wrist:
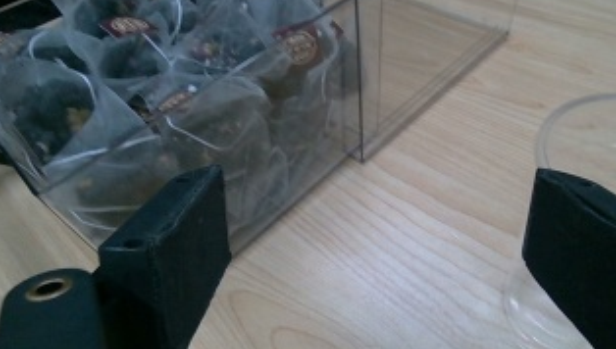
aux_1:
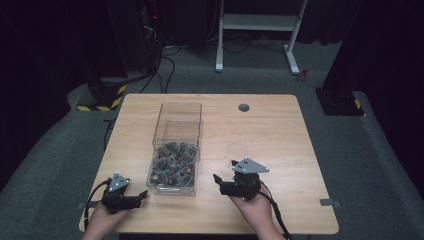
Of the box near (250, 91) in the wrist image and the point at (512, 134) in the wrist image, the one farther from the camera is the point at (512, 134) in the wrist image.
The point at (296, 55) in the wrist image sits 19.2cm from the camera.
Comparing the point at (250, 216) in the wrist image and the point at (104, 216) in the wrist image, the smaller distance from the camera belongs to the point at (104, 216) in the wrist image.
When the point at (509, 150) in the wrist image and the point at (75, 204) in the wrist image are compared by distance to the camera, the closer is the point at (75, 204) in the wrist image.
